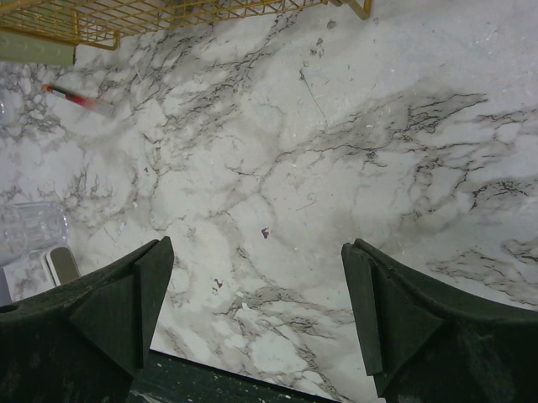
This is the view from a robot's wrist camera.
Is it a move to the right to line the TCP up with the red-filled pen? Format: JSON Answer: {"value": false}
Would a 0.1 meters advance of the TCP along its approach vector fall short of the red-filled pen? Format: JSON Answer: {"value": true}
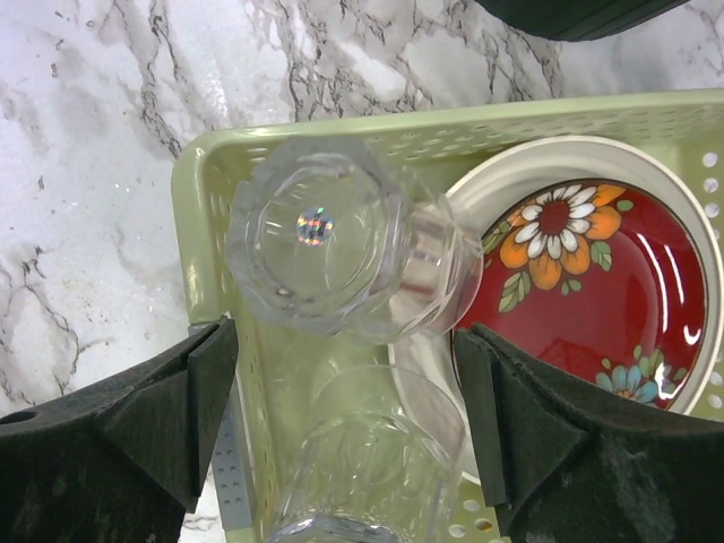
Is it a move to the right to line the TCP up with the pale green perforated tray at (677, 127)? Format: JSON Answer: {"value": true}
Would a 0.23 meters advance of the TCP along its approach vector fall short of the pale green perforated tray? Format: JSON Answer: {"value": false}
